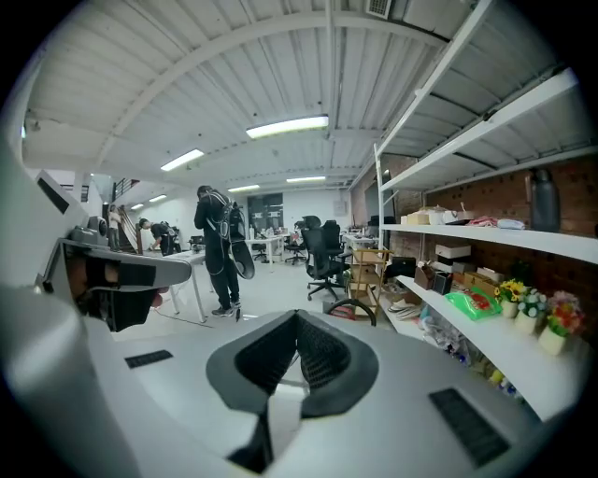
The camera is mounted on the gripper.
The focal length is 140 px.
distance from the hose at (351,302) to point (200,259) is roughly 1.55 meters
By my estimate, point (230,136) is 2.24 meters from the camera.
The scene depth at the hose at (351,302) is 0.85 meters.
Of the two, point (200,259) and point (400,196), the farther is point (400,196).
The distance from the camera to point (312,288) is 2.27 meters.
The straight-line distance between point (230,136) and point (396,203) is 3.34 meters.
For point (396,203) versus point (372,175), closer to the camera is point (396,203).
